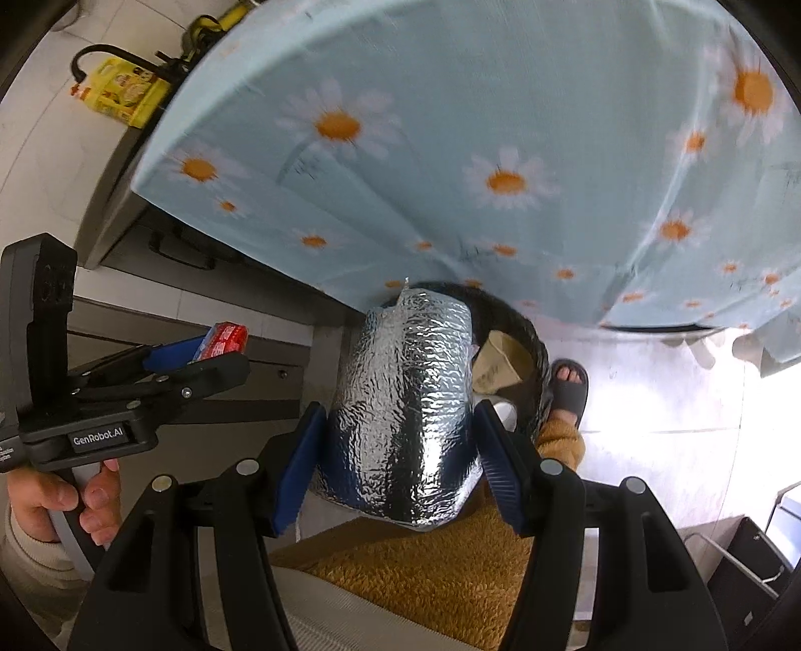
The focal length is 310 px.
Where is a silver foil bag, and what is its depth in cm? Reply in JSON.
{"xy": [399, 453], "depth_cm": 8.7}
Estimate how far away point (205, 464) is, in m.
0.696
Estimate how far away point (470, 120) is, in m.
0.104
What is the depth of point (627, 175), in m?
0.104
